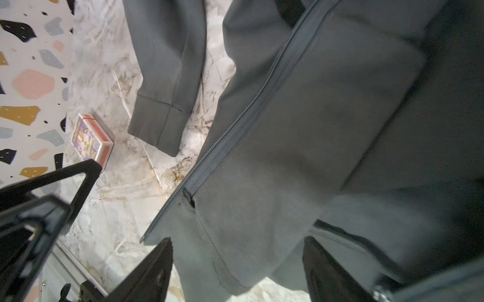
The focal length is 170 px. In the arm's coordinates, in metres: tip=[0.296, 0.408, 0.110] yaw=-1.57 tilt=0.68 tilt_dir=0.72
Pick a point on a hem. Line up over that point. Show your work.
Hem: at (168, 224)
Going straight down, the gripper lands at: (268, 213)
Offset right in the picture ≈ -0.092 m
Offset up in the picture ≈ -0.015 m
Picture right, in the arm's axes = (cos(yaw), sin(yaw)) = (cos(-1.57), sin(-1.57)) = (0.001, -1.000)
Picture up, in the arm's axes = (-sin(yaw), cos(yaw)) = (1.000, 0.001)
Move = offset right · picture right + offset up · picture up = -0.092 · (0.001, -1.000) + (-0.015) · (1.000, 0.001) = (-0.015, 0.092) m
Target = tip + move = (0.296, 0.408) + (-0.015, 0.092) = (0.281, 0.500) m
Length of the move = √((-0.015)² + 0.092²) = 0.093 m
Lined up already (within 0.02 m)? 0.093 ≥ 0.02, so no
